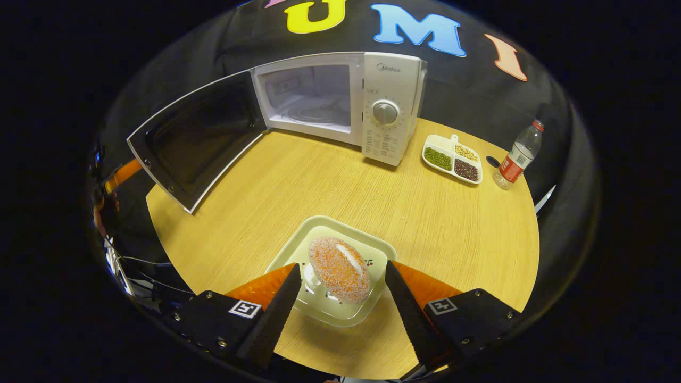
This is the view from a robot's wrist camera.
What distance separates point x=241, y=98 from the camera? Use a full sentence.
Point x=241, y=98 is at a depth of 12 in.

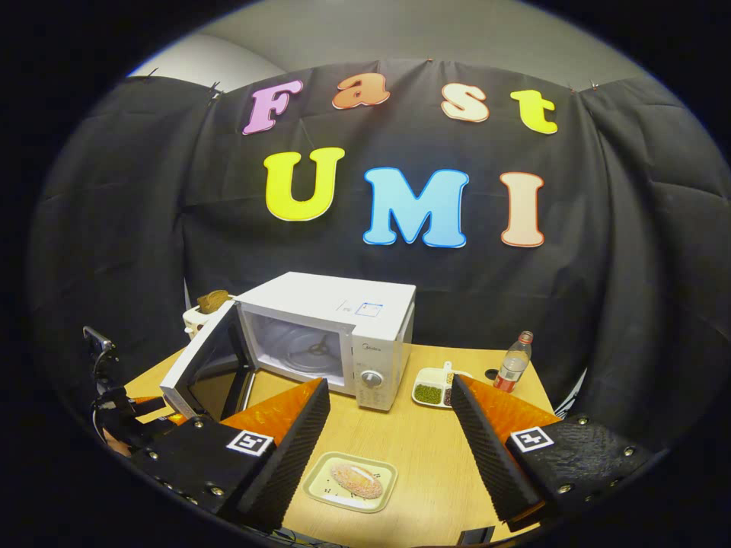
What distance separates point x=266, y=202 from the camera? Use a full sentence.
Point x=266, y=202 is at a depth of 33 in.

